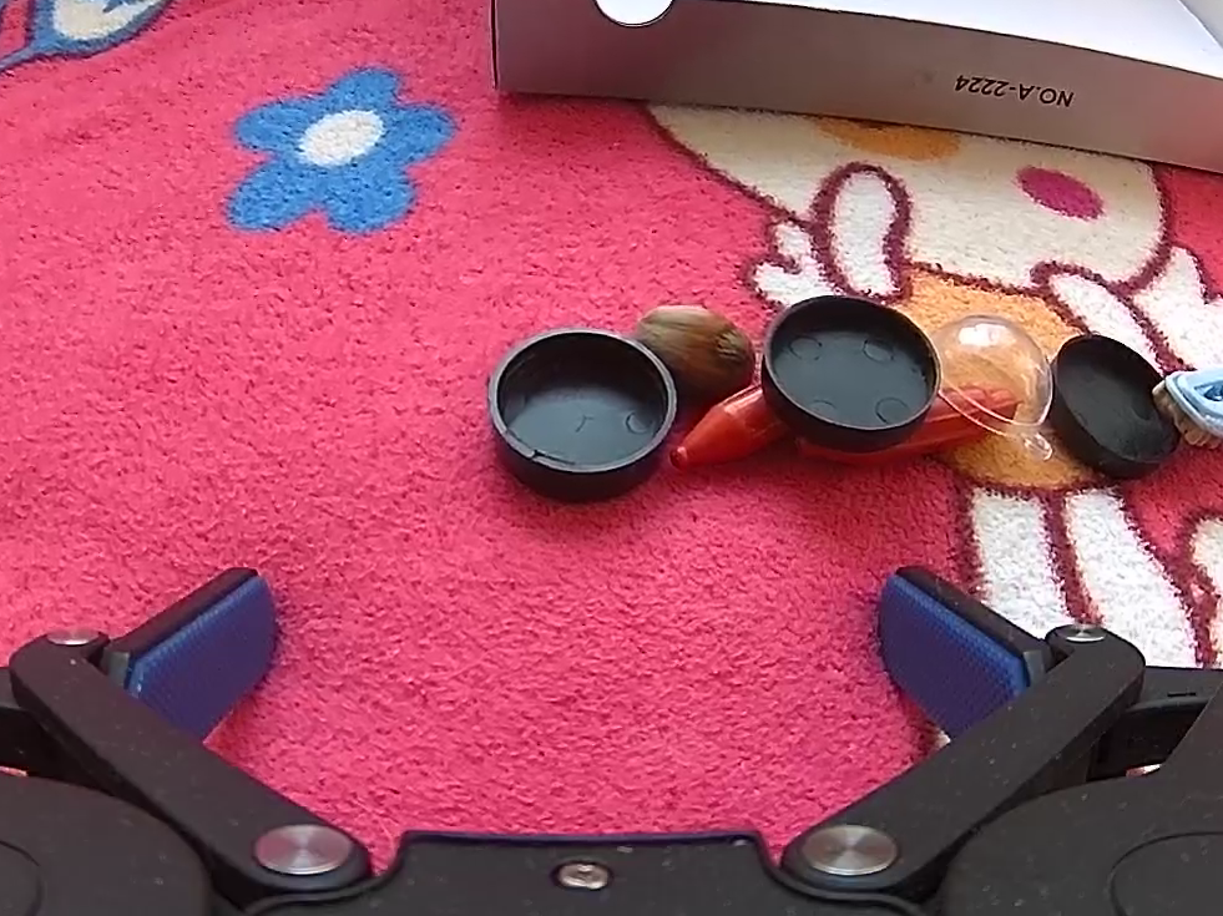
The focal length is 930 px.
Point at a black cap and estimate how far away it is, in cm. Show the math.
Location: (582, 415)
Endpoints: (489, 416), (677, 416)
Size in pixels = 677 - 489 = 188 px
Actual size ≈ 3.4 cm
Depth = focal length × actual size / size in pixels = 930 × 3.4 / 188 = 16.8 cm
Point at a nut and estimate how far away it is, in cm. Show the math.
Location: (695, 350)
Endpoints: (670, 305), (728, 394)
Size in pixels = √((728 - 670)² + (394 - 305)²) = 106 px
Actual size ≈ 2.1 cm
Depth = focal length × actual size / size in pixels = 930 × 2.1 / 106 = 18.4 cm
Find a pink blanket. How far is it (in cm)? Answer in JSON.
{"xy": [90, 381], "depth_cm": 18.3}
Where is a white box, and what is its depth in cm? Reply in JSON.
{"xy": [938, 70], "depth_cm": 23.8}
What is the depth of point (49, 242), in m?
0.215
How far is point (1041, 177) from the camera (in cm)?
24.1
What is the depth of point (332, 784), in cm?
12.9
